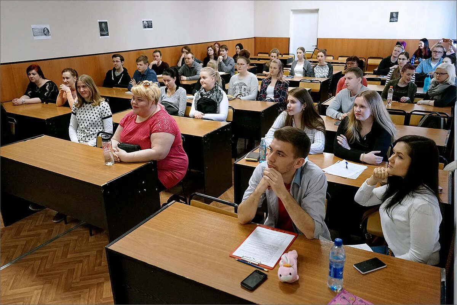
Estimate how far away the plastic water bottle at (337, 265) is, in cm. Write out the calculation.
Edge pixels: (338, 237), (335, 291)
Real size across the line of sight ≈ 23.1 cm
Size in the image = √((338 − 335)² + (291 − 237)²) = 54 px
Focal length ≈ 340 px
Distance from the camera = focal length × real size / size in the image = 340 × 23.1 / 54 = 145.4 cm
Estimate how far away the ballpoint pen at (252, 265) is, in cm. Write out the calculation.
Edge pixels: (236, 258), (268, 271)
Real size across the line of sight ≈ 16.6 cm
Size in the image = √((268 − 236)² + (271 − 258)²) = 35 px
Distance from the camera = focal length × real size / size in the image = 340 × 16.6 / 35 = 161.3 cm
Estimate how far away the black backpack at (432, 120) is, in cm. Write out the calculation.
Edge pixels: (420, 119), (444, 122)
Real size across the line of sight ≈ 30.6 cm
Size in the image = √((444 − 420)² + (122 − 119)²) = 24 px
Distance from the camera = focal length × real size / size in the image = 340 × 30.6 / 24 = 433.5 cm
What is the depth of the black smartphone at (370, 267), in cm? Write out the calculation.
Edge pixels: (356, 270), (382, 261)
Real size across the line of sight ≈ 12.8 cm
Size in the image = √((382 − 356)² + (270 − 261)²) = 28 px
Distance from the camera = focal length × real size / size in the image = 340 × 12.8 / 28 = 155.4 cm
